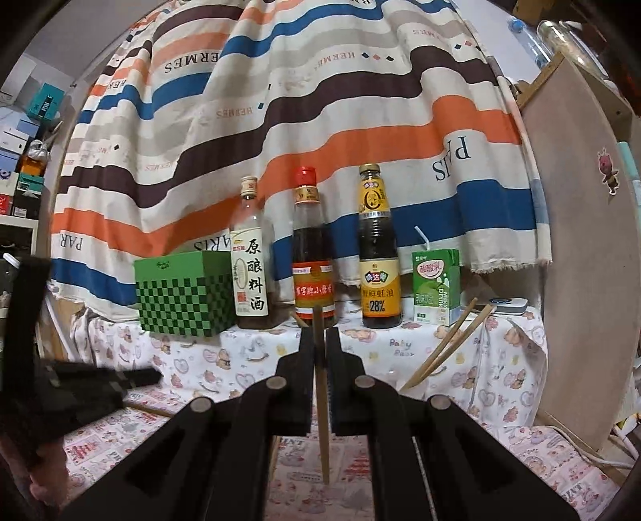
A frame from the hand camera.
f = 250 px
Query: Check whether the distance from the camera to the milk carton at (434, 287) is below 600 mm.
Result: Yes
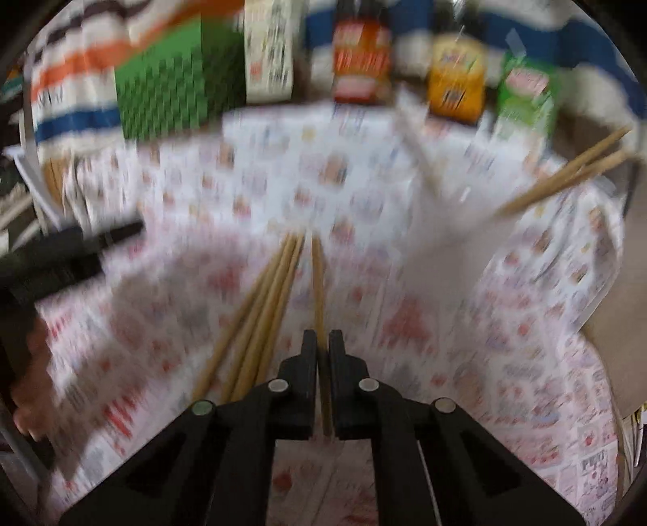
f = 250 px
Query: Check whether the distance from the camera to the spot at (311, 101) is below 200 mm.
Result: No
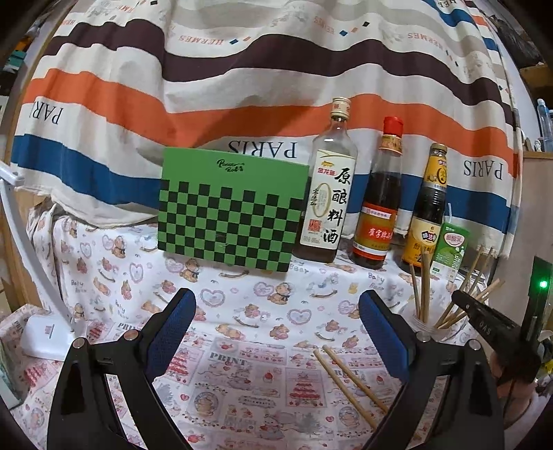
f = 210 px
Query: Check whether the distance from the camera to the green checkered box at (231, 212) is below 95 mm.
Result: No
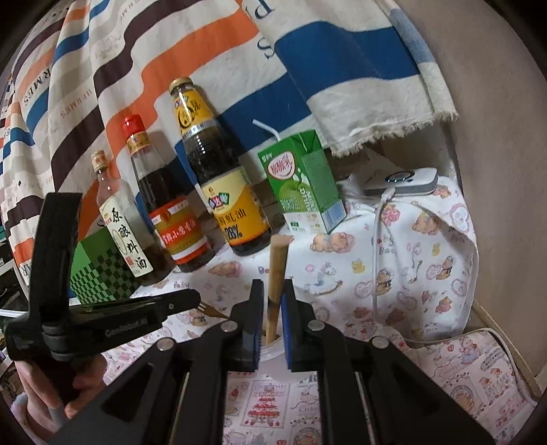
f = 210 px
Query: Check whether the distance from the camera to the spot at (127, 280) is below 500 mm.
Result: Yes
